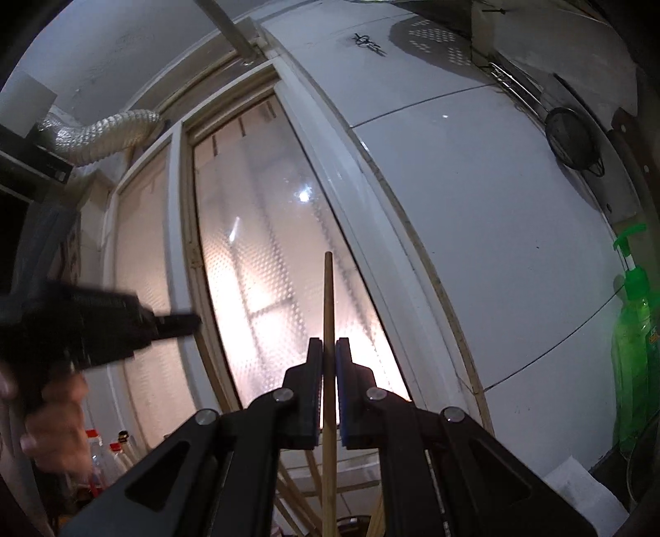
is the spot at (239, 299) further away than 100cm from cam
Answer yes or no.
No.
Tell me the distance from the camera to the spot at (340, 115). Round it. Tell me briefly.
Depth: 29cm.
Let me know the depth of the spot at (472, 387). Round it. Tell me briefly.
Roughly 19cm from the viewpoint.
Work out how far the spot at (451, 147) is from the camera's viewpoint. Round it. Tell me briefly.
Roughly 24cm.
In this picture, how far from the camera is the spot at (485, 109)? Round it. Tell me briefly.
Approximately 23cm.
